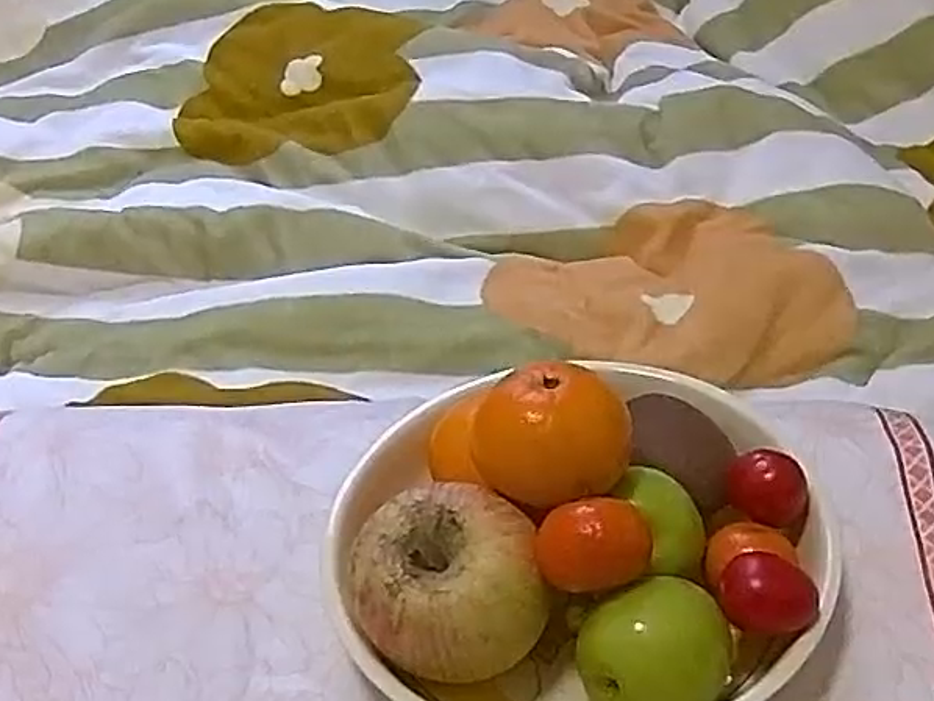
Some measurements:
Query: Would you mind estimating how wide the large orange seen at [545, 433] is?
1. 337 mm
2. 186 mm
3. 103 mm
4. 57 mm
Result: 4
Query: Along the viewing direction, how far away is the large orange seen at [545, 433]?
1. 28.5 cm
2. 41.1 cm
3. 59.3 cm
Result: 2
